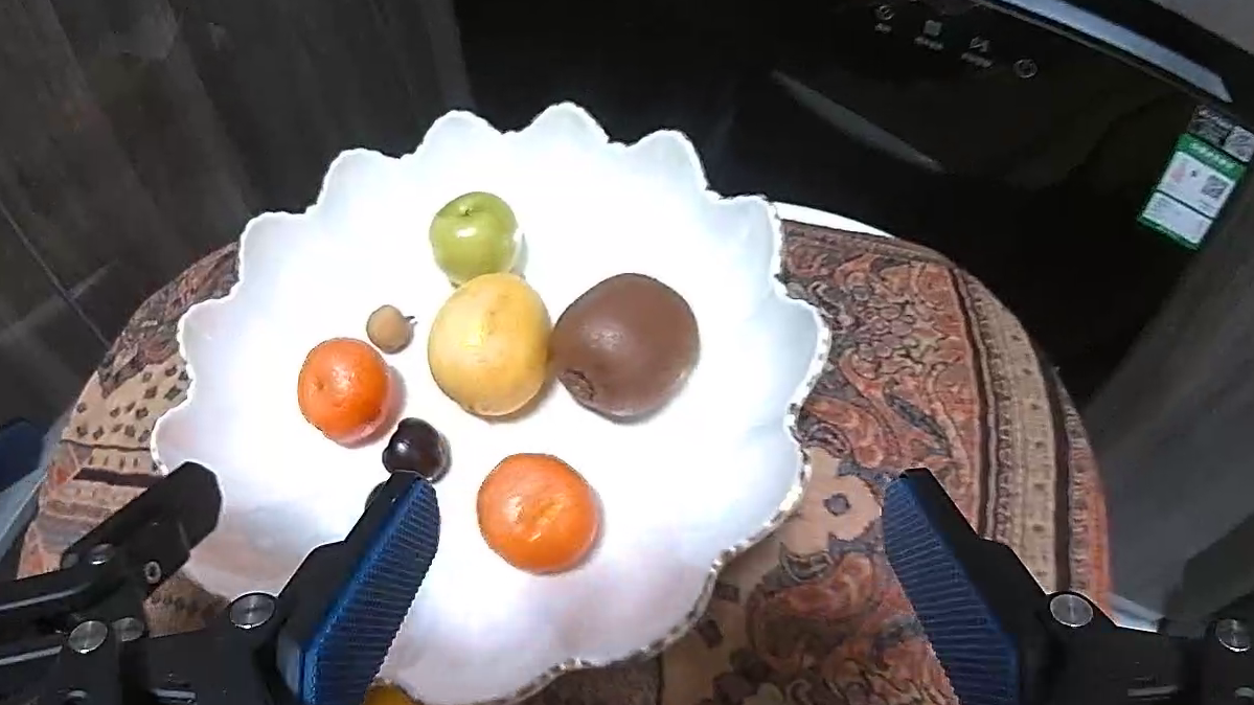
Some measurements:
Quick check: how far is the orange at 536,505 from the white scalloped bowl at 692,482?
The distance is about 64 millimetres.
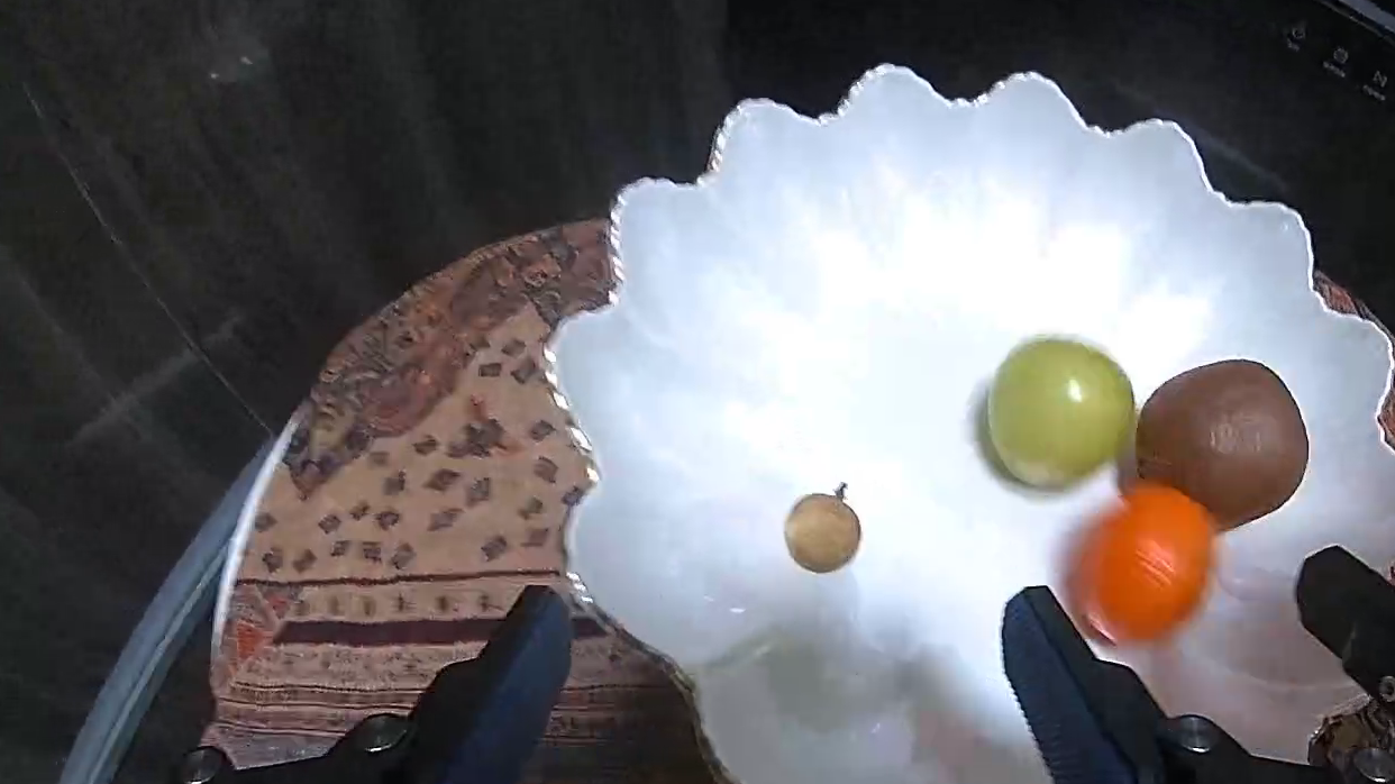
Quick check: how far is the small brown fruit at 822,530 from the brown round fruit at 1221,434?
The distance is about 130 millimetres.
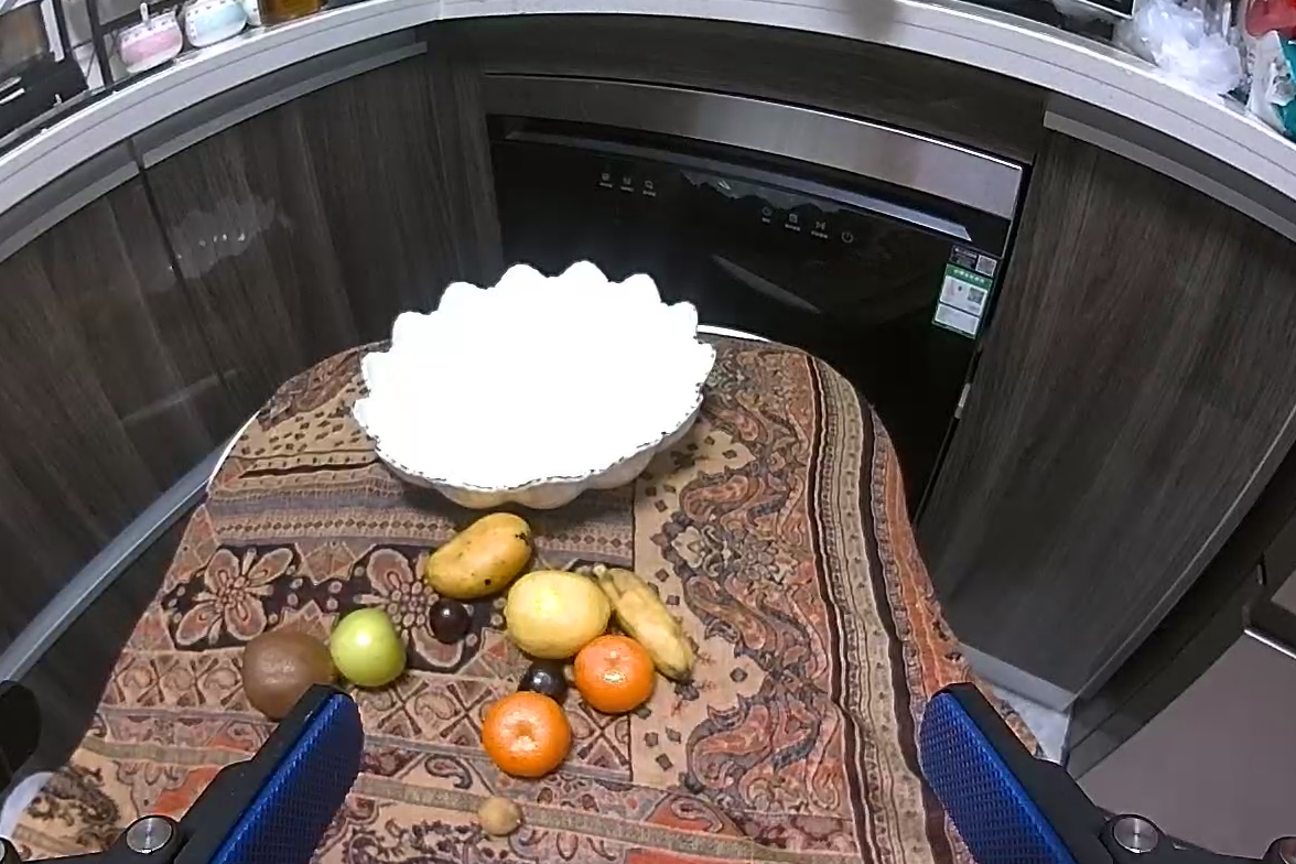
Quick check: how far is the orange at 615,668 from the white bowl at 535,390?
The distance is about 297 millimetres.
